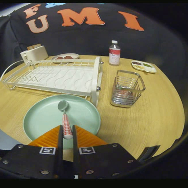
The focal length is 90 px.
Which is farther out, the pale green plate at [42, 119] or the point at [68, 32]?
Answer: The point at [68, 32].
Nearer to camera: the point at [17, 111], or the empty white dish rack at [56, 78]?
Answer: The point at [17, 111].
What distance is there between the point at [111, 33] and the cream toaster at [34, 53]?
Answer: About 0.57 m.
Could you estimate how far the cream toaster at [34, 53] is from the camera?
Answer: About 0.49 m.
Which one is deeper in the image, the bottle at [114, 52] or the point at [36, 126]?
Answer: The bottle at [114, 52].
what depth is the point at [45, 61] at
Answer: About 0.43 m.
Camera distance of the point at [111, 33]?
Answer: About 0.53 m.
